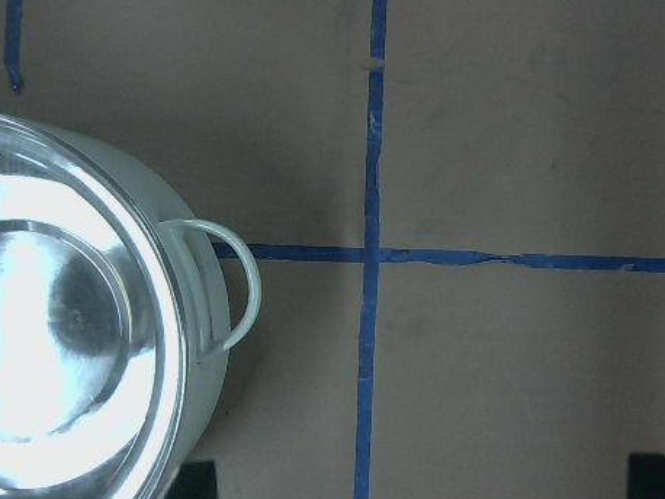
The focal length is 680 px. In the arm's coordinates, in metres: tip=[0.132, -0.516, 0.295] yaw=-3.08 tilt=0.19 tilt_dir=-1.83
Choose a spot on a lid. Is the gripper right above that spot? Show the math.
Lid: pixel (42, 351)
Where the gripper would land: (361, 346)
Offset right in the image ≈ -0.195 m
Offset up in the image ≈ 0.005 m
Image right, in the arm's axes = (cos(yaw), sin(yaw)) = (cos(-3.08), sin(-3.08)) = (-0.998, -0.062)
Image up, in the arm's axes = (-sin(yaw), cos(yaw)) = (0.062, -0.998)
Move = offset right × image right + offset up × image up = -0.195 × (-0.998, -0.062) + 0.005 × (0.062, -0.998) = (0.195, 0.007) m
Target = tip + move = (0.132, -0.516) + (0.195, 0.007) = (0.327, -0.509) m
Length of the move = √(0.195² + 0.007²) = 0.195 m
Lined up (within 0.02 m)? 0.195 ≥ 0.02, so no
